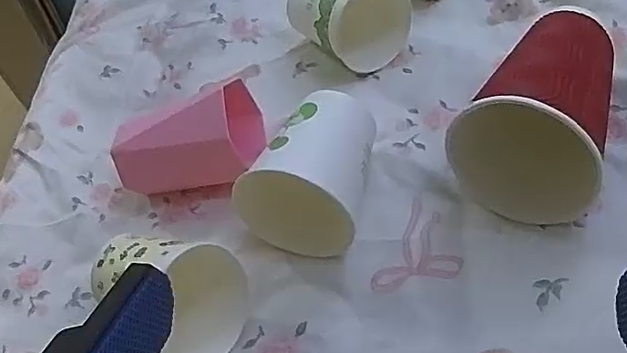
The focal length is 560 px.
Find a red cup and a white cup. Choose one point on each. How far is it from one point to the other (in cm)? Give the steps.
Red cup: at (525, 151), depth ≈ 27.8 cm
White cup: at (303, 189), depth ≈ 28.0 cm
Gap in the image plane ≈ 11.4 cm
Depth gap = 28.0 - 27.8 = 0.2 cm
Total distance = sqrt(gap in the image plane^2 + depth gap^2) = sqrt(11.4^2 + 0.2^2) = 11.4 cm
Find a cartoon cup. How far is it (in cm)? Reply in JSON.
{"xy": [206, 275], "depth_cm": 27.3}
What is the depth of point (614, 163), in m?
0.318
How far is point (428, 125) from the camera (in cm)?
37.0
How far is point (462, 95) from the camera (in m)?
0.386
